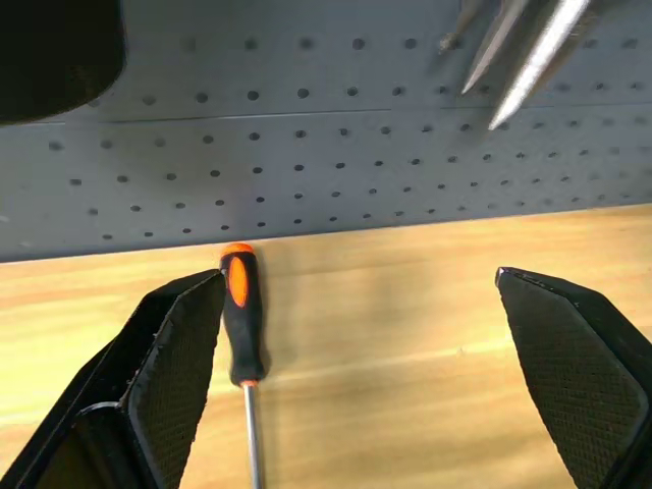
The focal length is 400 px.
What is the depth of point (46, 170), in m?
0.222
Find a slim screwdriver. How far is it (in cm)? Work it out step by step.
Position in the image: (241, 316)
Opposite edges: (231, 367), (261, 365)
Apparent size = √((261 - 231)² + (367 - 365)²) = 30 px
Real size ≈ 1.7 cm
Distance from the camera = focal length · real size / apparent size = 400 · 1.7 / 30 = 22.7 cm
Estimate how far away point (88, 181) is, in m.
0.232
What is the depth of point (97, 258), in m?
0.259
